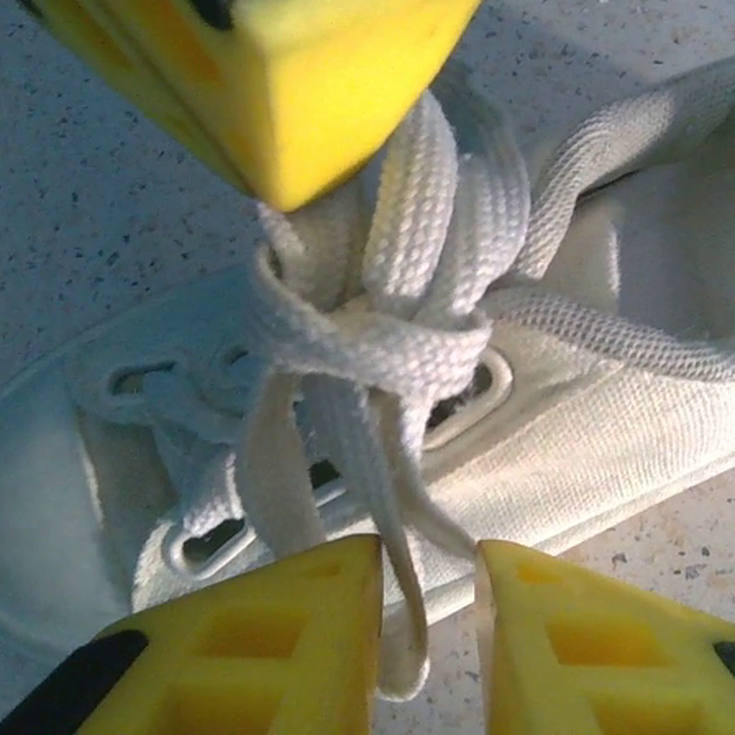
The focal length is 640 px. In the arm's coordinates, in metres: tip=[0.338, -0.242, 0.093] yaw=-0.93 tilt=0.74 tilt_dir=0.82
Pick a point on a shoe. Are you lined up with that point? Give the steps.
Shoe: at (455, 365)
Spot straight below the gripper: (428, 575)
Error right in the image ≈ 0.007 m
Error up in the image ≈ 0.026 m
Image right, in the arm's axes = (cos(yaw), sin(yaw)) = (cos(-0.93), sin(-0.93)) = (0.598, -0.802)
Image up, in the arm's axes = (-sin(yaw), cos(yaw)) = (0.802, 0.598)
Move = error right × image right + error up × image up = 0.007 × (0.598, -0.802) + 0.026 × (0.802, 0.598) = (0.025, 0.010) m
Target = tip + move = (0.338, -0.242) + (0.025, 0.010) = (0.363, -0.232) m
Distance to move = √(0.025² + 0.010²) = 0.027 m
Lined up (within 0.02 m)? 0.027 ≥ 0.02, so no
